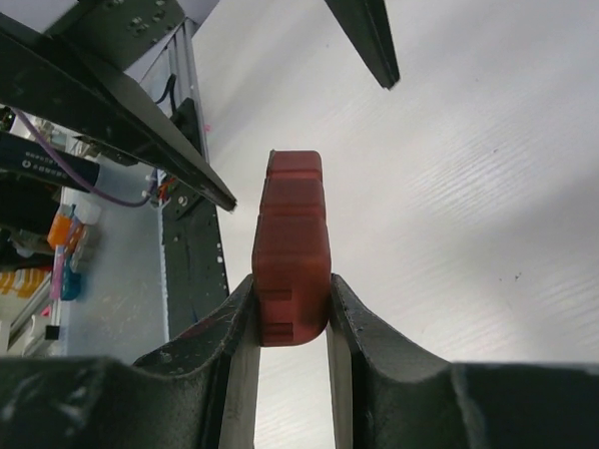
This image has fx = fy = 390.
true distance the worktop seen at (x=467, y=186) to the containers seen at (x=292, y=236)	19.9 centimeters.
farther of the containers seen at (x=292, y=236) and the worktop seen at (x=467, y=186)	The worktop.
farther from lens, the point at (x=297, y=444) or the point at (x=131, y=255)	The point at (x=131, y=255).
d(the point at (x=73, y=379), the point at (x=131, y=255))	64.8 centimeters.
